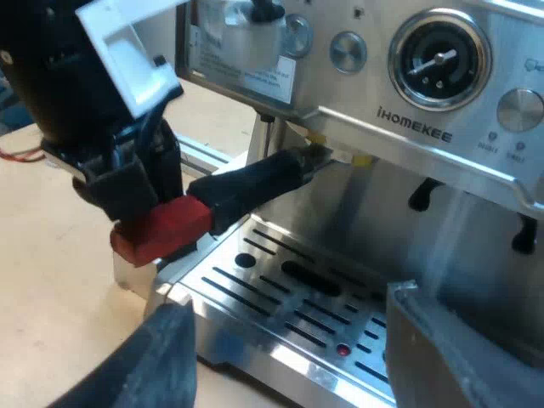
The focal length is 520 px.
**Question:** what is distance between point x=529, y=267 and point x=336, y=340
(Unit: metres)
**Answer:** 0.153 metres

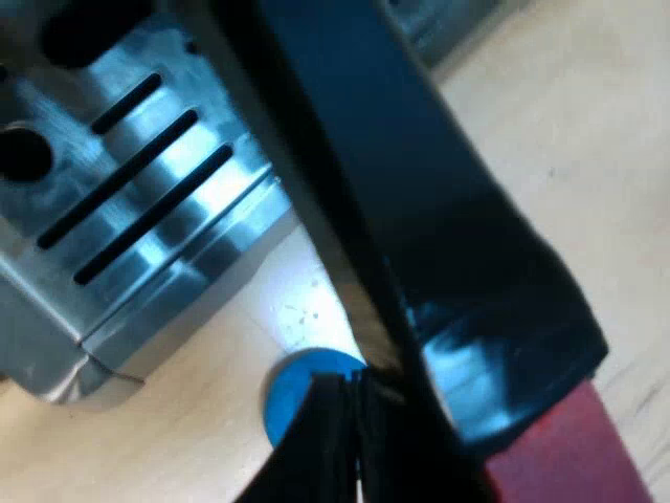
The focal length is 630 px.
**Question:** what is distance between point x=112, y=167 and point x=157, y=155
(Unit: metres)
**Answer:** 0.014 metres

